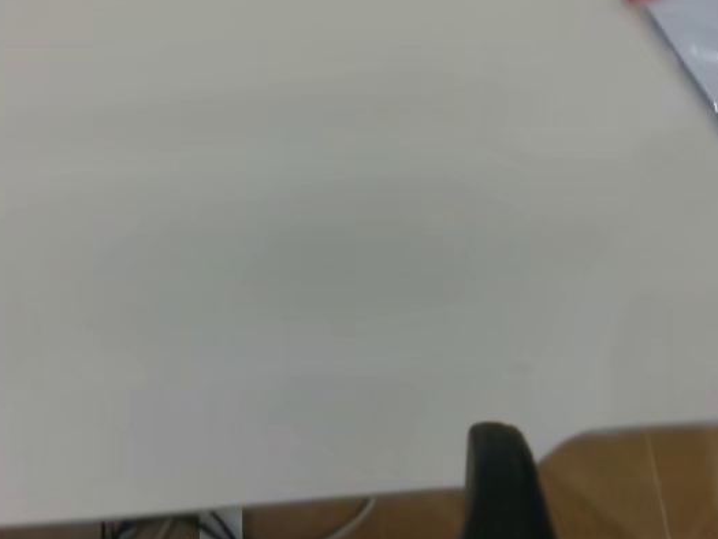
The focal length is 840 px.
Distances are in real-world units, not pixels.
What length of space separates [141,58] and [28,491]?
26.6cm

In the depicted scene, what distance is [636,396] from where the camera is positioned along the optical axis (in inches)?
17.95

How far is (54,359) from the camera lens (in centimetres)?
45.9

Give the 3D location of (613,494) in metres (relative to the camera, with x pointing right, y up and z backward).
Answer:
(0.376, -0.333, -1.236)

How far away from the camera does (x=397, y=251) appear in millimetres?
485

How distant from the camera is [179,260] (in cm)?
48.1

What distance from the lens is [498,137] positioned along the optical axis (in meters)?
0.513

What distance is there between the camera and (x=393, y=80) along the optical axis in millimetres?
526

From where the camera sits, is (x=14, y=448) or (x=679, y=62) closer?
(x=14, y=448)

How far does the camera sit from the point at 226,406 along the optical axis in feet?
1.476

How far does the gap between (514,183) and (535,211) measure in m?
0.021

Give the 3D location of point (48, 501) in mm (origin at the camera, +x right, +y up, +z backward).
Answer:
(-159, -119, -431)

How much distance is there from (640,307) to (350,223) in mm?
172

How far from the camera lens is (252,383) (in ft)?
1.493

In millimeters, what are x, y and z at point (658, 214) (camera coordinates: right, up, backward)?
(176, 33, -495)

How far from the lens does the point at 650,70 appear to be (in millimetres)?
529

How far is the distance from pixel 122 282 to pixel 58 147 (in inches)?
3.83

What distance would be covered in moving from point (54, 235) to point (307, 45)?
193 mm

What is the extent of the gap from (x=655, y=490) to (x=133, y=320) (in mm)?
1001
